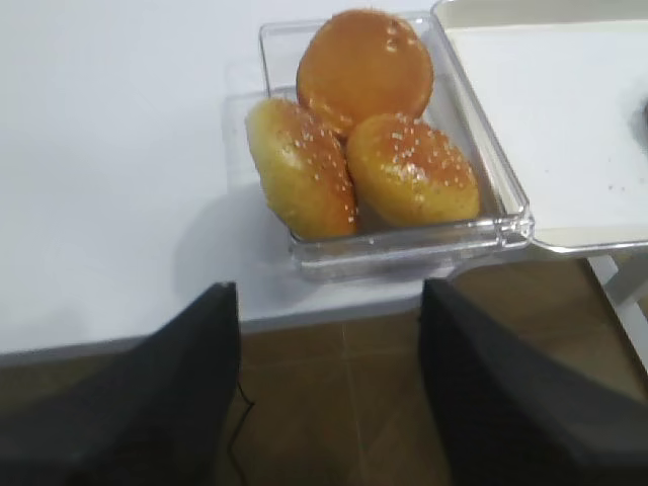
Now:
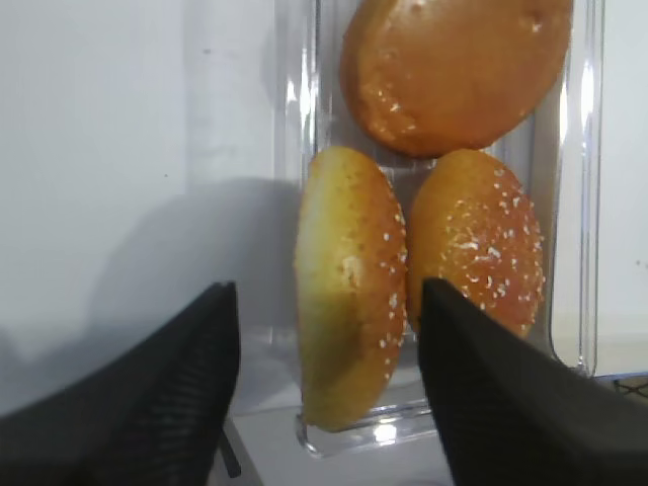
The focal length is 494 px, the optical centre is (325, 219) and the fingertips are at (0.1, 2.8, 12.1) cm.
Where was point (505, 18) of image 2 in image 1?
[375, 47]
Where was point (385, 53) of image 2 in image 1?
[313, 81]
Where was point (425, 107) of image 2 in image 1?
[353, 108]
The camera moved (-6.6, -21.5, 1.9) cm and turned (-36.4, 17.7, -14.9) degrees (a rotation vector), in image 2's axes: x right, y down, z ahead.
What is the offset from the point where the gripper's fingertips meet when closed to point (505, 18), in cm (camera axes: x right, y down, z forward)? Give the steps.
Match in image 1: (375, 47)
Lens distortion: small
Without the rotation = (375, 47) rotated by (36.4, -17.7, 14.9) degrees = (330, -485)
Parallax in y = -485 − 18 = -503 px
Pixels from centre = -485 − 219 = -704 px
Depth = (focal length × move down − pixels from centre × move ahead) ÷ parallax = (494 × (-21.5) − (-704) × 1.9) ÷ (-503) = (-10621 − (-1337.6)) ÷ (-503) = -9283.4 ÷ (-503) = 18.5 cm
Right of the camera = (x − centre x) × depth ÷ focal length = (505 − 325) × 18.5 ÷ 494 = 6.7 cm
Down from the camera = (y − centre y) × depth ÷ focal length = (18 − 219) × 18.5 ÷ 494 = -7.5 cm
Offset = (right, down, depth) − fingertips = (6.7, -7.5, 18.5) − (0.1, 2.8, 12.1) = (6.6, -10.3, 6.4) cm
Between the fingers? no
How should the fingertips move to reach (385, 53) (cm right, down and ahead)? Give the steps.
Match in image 1: (313, 81)
Lens distortion: small
Without the rotation = (313, 81) rotated by (36.4, -17.7, 14.9) degrees = (217, -466)
Parallax in y = -466 − 53 = -519 px
Pixels from centre = -466 − 219 = -685 px
Depth = (focal length × move down − pixels from centre × move ahead) ÷ parallax = (494 × (-21.5) − (-685) × 1.9) ÷ (-519) = (-10621 − (-1301.5)) ÷ (-519) = -9319.5 ÷ (-519) = 18.0 cm
Right of the camera = (x − centre x) × depth ÷ focal length = (385 − 325) × 18.0 ÷ 494 = 2.2 cm
Down from the camera = (y − centre y) × depth ÷ focal length = (53 − 219) × 18.0 ÷ 494 = -6.0 cm
Offset = (right, down, depth) − fingertips = (2.2, -6.0, 18.0) − (0.1, 2.8, 12.1) = (2.1, -8.8, 5.9) cm
Between the fingers? no
